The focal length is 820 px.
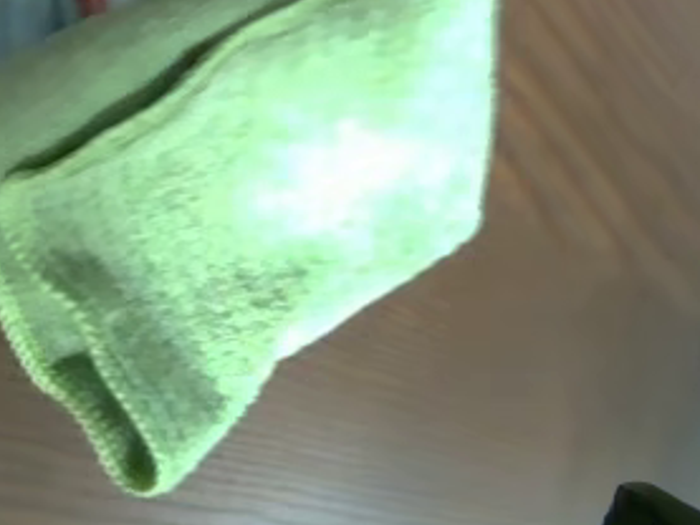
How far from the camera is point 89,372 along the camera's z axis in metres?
0.19

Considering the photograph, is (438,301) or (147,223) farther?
(438,301)

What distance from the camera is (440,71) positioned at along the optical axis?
0.686 feet

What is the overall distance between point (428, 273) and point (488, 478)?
5.55 inches

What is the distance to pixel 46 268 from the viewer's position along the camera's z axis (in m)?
0.17

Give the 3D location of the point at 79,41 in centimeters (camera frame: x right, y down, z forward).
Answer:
(-4.8, -3.9, 13.9)

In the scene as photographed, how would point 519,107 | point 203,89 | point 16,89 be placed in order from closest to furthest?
point 16,89 → point 203,89 → point 519,107

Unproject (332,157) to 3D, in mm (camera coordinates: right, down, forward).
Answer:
(-5, -26, 207)

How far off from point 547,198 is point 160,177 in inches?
8.25

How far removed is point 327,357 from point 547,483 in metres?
0.21

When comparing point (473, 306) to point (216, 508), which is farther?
point (473, 306)

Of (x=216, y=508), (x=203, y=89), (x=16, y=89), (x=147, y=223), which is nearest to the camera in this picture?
(x=16, y=89)

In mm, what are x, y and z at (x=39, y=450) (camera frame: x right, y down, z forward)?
(-85, 52, 216)

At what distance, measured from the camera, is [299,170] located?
204mm

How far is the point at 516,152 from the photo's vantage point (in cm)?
32.1

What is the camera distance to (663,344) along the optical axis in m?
0.49

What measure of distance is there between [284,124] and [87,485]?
0.404 feet

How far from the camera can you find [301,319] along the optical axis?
22.8 cm

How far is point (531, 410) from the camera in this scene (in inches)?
16.19

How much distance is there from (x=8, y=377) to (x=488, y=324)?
21.0cm

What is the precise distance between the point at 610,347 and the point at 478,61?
10.37 inches

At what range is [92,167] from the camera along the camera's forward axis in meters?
0.14

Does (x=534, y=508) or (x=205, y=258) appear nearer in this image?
(x=205, y=258)
